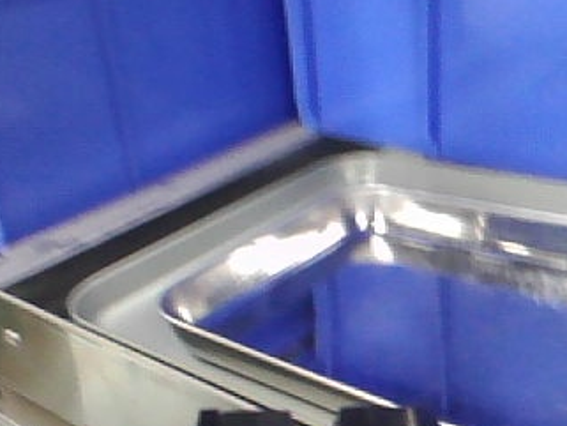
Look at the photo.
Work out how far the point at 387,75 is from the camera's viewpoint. 57.1 centimeters.
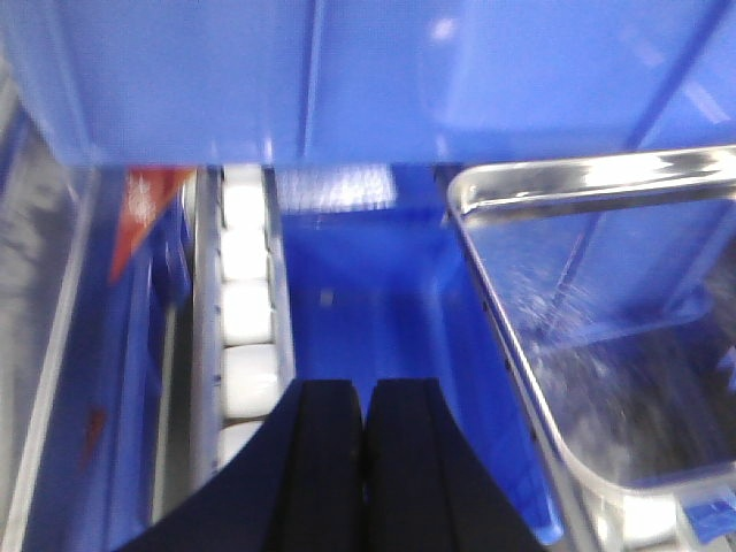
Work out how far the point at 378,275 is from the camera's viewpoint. 92.4 centimeters.
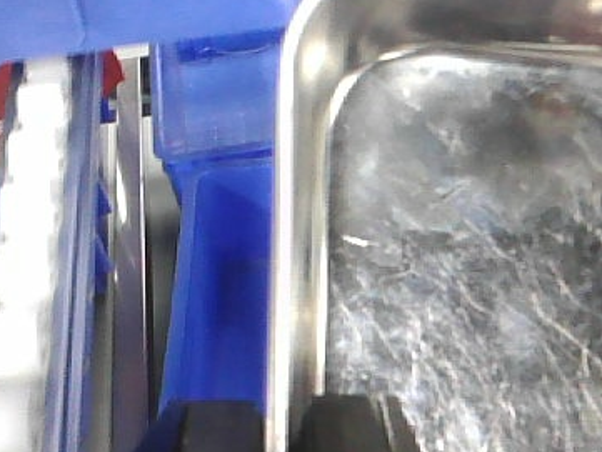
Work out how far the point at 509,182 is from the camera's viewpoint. 17.8 centimeters.
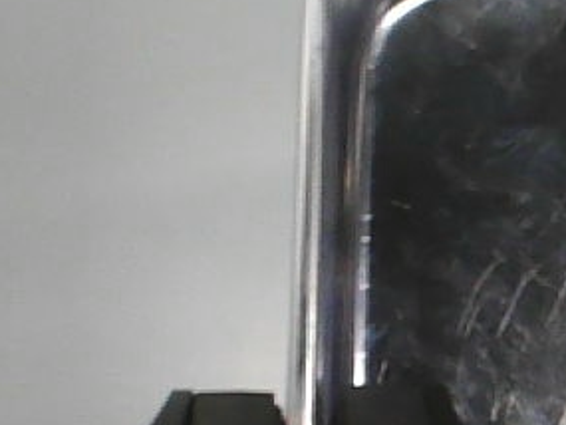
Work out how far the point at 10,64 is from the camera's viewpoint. 149.0 centimeters.
